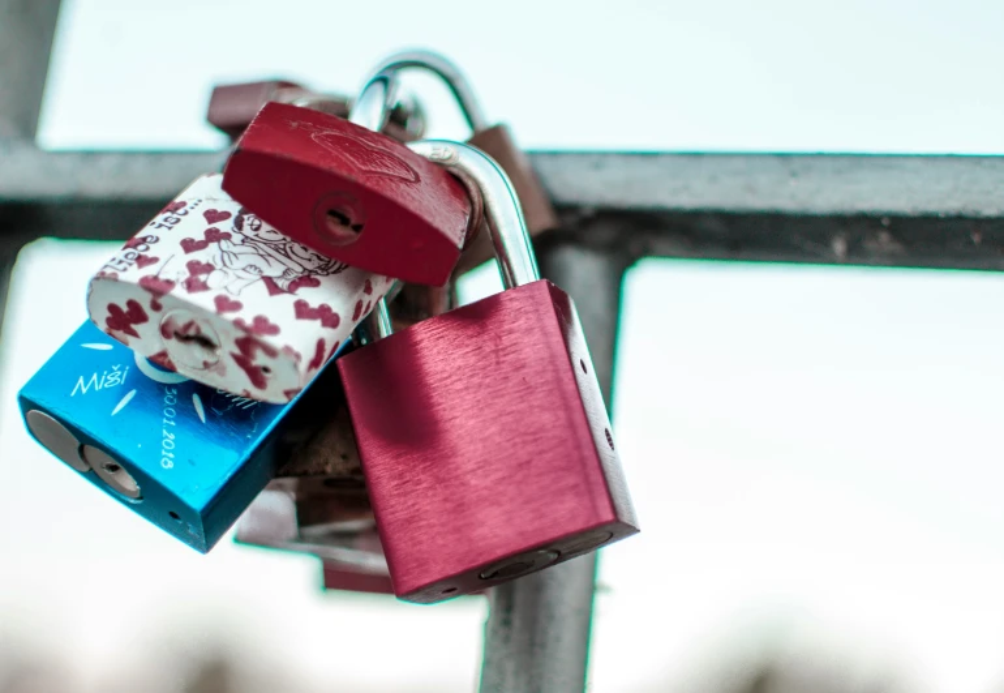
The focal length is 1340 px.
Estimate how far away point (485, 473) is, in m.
0.19
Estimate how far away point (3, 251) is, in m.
0.27
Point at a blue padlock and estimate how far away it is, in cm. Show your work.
Location: (164, 433)
Edge pixels: (18, 394), (279, 465)
Size in pixels = sqrt((279 - 18)**2 + (465 - 394)**2) = 270 px
True size ~ 4.3 cm
Depth = focal length * true size / size in pixels = 1340 * 4.3 / 270 = 21.3 cm
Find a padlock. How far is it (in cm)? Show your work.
Location: (485, 424)
Edge pixels: (477, 150), (485, 585)
Size in pixels = sqrt((485 - 477)**2 + (585 - 150)**2) = 435 px
True size ~ 6.4 cm
Depth = focal length * true size / size in pixels = 1340 * 6.4 / 435 = 19.7 cm
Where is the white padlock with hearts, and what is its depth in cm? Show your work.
Location: (228, 296)
Edge pixels: (101, 268), (356, 325)
Size in pixels = sqrt((356 - 101)**2 + (325 - 268)**2) = 261 px
True size ~ 3.9 cm
Depth = focal length * true size / size in pixels = 1340 * 3.9 / 261 = 20.0 cm
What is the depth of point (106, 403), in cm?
21.4
